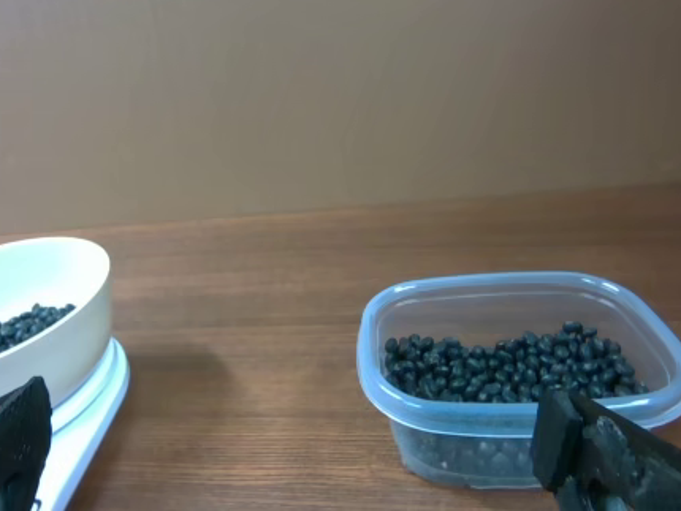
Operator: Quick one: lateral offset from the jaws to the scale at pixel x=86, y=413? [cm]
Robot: left 14.0 centimetres
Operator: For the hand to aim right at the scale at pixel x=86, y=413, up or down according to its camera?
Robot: down
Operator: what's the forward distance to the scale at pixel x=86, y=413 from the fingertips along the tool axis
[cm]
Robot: about 17.8 centimetres
